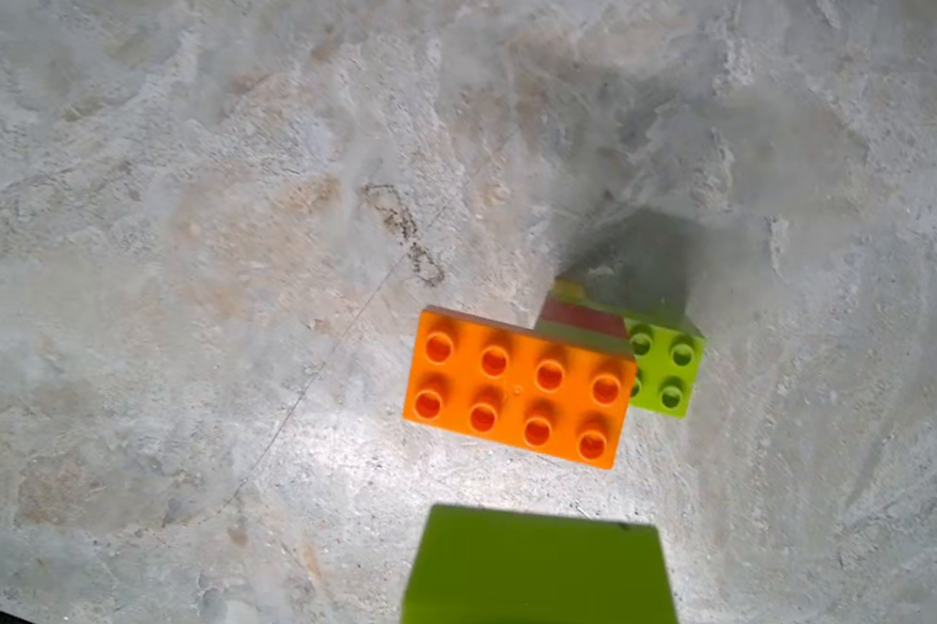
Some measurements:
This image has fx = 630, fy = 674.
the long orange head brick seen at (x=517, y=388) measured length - 6.7 centimetres
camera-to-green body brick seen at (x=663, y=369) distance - 24.7 centimetres
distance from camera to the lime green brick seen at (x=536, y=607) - 7.1 centimetres
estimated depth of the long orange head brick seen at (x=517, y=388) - 19.4 centimetres
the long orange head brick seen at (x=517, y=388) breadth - 3.4 centimetres
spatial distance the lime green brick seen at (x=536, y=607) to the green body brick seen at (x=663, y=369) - 18.5 centimetres
